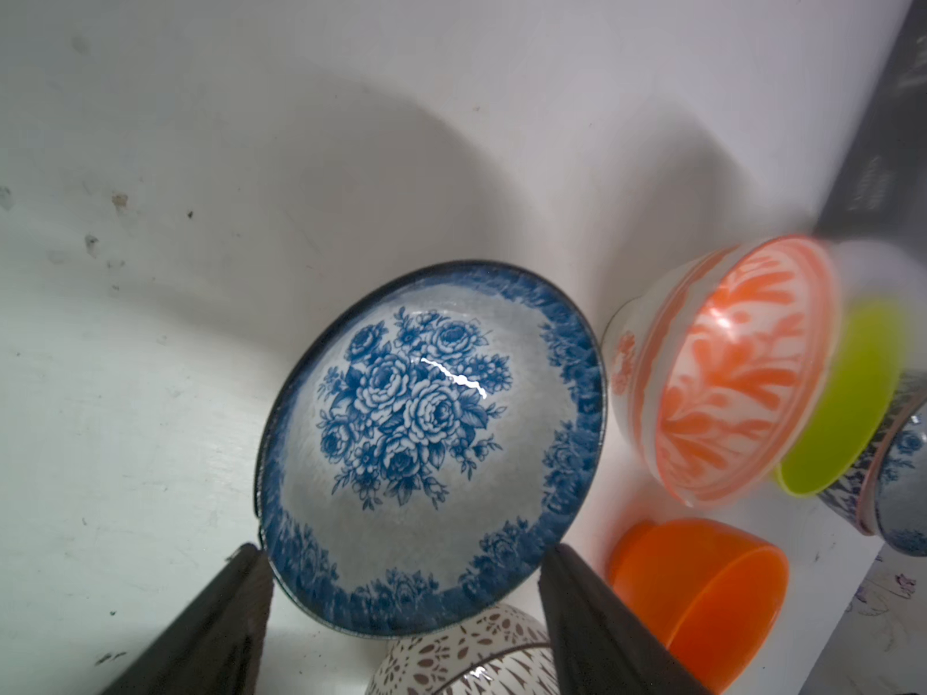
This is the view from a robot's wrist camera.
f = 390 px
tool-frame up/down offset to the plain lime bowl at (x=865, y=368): 1.3 inches down
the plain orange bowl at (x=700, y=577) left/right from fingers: 6.0 inches right
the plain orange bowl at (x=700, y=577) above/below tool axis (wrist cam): 4.2 inches down
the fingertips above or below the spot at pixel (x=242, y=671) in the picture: above
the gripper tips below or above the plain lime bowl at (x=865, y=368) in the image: below
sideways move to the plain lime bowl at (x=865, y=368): 11.0 inches right
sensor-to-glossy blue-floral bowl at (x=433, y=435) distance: 6.7 inches
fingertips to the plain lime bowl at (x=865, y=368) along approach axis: 5.7 inches
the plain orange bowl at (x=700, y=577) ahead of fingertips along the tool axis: 2.6 inches
